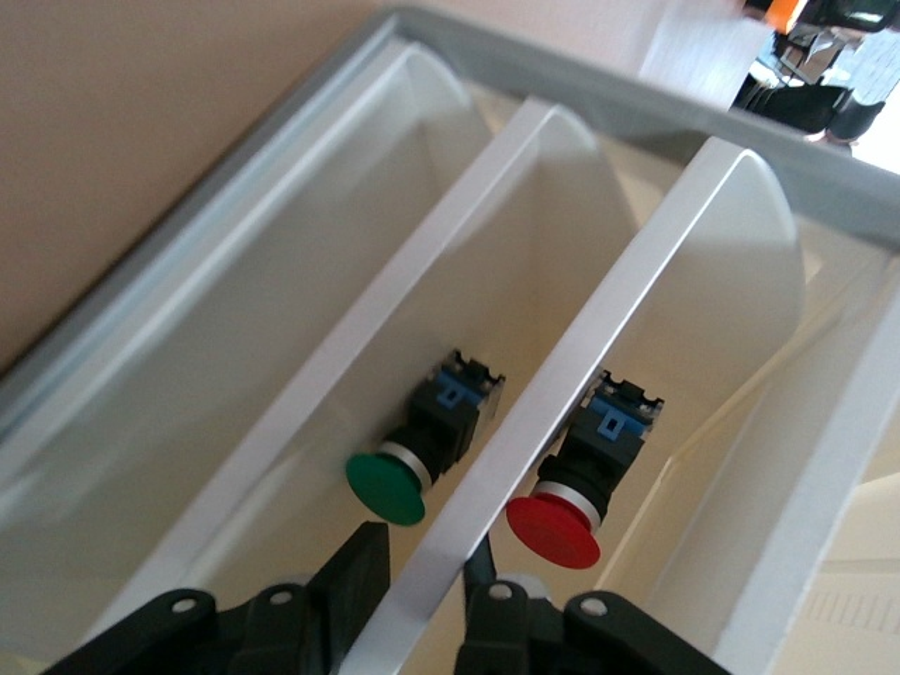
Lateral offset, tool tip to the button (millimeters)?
right 51
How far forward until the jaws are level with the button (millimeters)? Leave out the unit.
25
